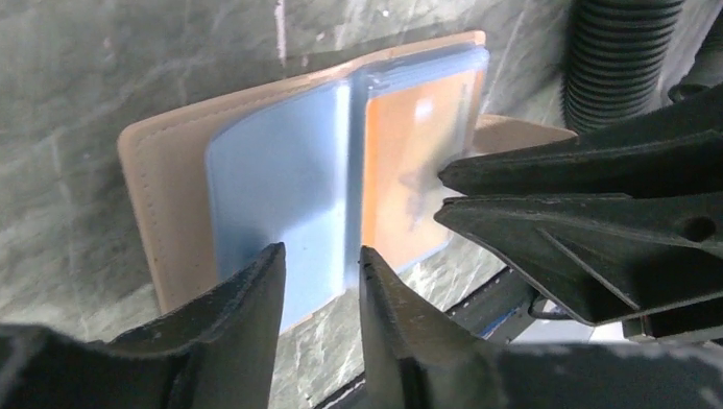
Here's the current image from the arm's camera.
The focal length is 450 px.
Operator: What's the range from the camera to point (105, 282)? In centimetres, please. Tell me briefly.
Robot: 12.9 centimetres, roughly.
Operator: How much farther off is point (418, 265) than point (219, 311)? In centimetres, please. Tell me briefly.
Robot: My estimate is 17.3 centimetres.
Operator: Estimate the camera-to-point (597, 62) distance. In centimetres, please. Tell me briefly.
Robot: It's roughly 24.6 centimetres from the lens.
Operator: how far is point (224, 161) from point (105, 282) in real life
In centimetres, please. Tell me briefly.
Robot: Close to 5.0 centimetres.
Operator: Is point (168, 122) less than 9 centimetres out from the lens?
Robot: Nope
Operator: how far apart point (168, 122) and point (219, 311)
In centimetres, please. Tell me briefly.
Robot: roughly 5.8 centimetres
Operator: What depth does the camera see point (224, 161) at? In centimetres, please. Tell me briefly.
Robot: The depth is 13.0 centimetres.
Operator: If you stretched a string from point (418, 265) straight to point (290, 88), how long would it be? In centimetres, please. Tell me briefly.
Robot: Approximately 15.0 centimetres.
